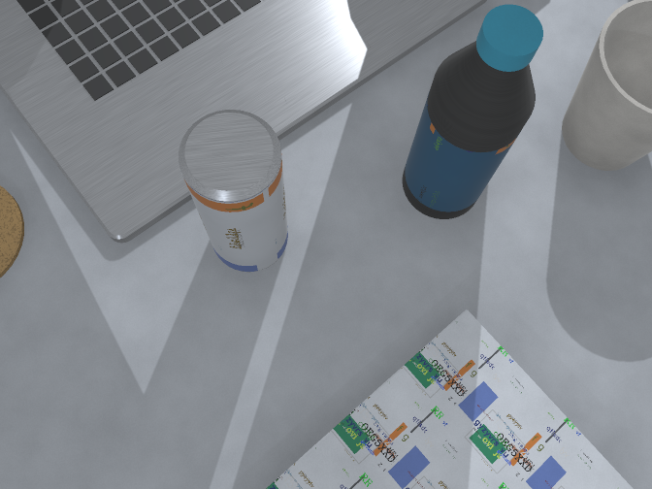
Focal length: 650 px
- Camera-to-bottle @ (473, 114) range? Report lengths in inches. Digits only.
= 13.7
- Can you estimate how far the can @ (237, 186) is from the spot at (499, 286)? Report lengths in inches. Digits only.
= 8.6
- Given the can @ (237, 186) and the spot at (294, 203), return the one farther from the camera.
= spot at (294, 203)
